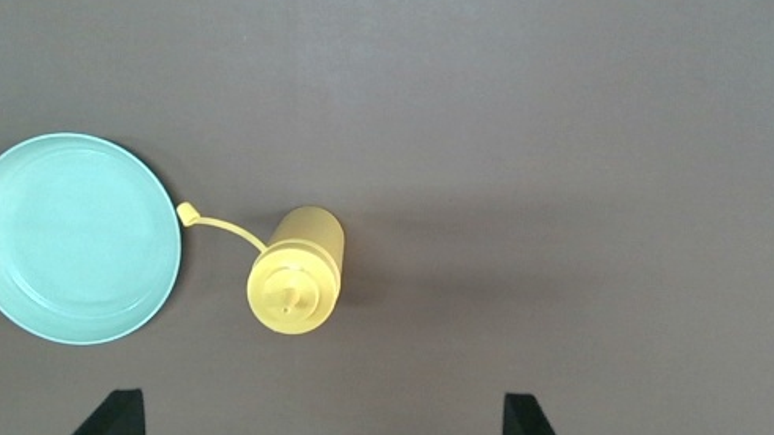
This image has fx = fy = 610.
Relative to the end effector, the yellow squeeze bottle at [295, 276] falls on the left.
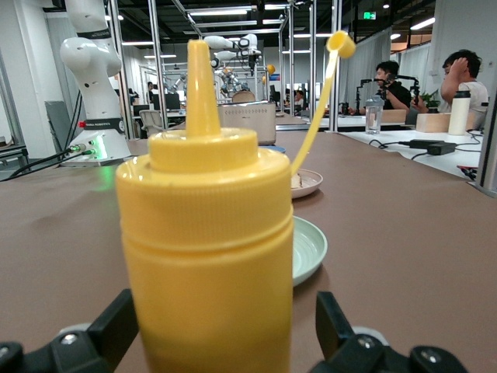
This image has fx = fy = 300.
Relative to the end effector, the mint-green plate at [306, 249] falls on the right.
